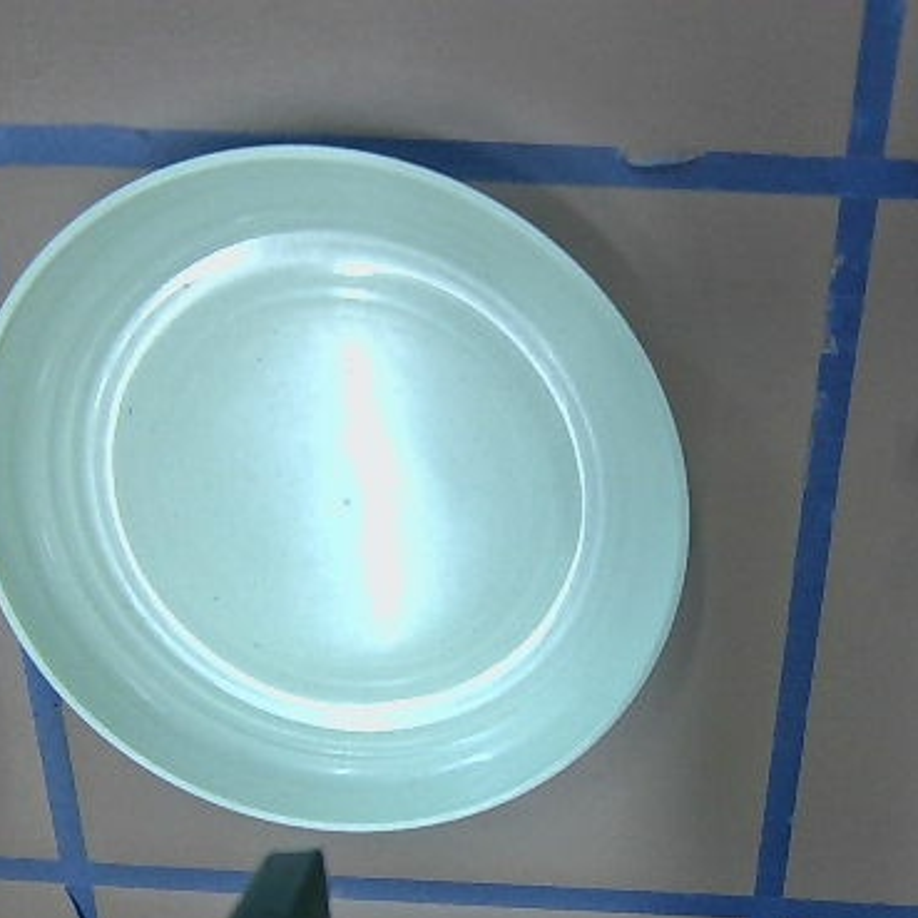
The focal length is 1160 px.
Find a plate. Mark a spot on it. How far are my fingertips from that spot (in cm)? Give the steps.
Where the fingertips would meet: pixel (675, 876), depth ≈ 15.9 cm
Plate: pixel (327, 478), depth ≈ 33.2 cm
Forward = object depth - fingertip depth = 33.2 - 15.9 = 17.3 cm
Right of the fingertips ≈ -8.7 cm
Down from the fingertips ≈ -7.1 cm
Straight-line distance = √(forward² + right² + down²) = √(17.3² + (-8.7)² + (-7.1)²) = 20.6 cm
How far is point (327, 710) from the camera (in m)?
0.360
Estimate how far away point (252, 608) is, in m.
0.349
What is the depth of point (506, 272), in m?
0.299
